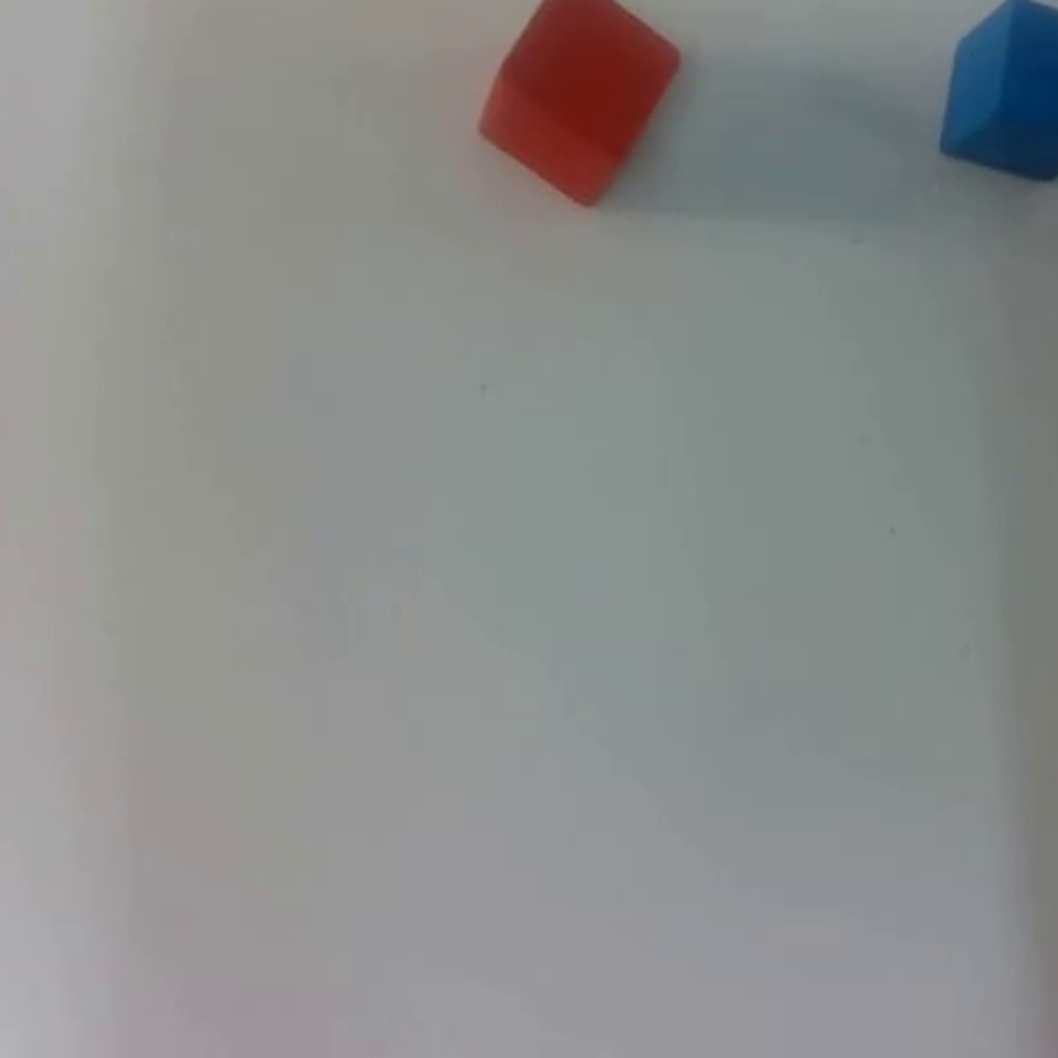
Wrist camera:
Seen from the camera, the small red block at (579, 86) lies at a depth of 29.1 centimeters.
The camera sees the small blue cube at (1028, 86) at a depth of 32.7 centimeters.
Side to side, the width of the small red block at (579, 86) is about 3.0 centimeters.
The 3D distance between the small blue cube at (1028, 86) and the small red block at (579, 86) comes to 10.4 centimeters.
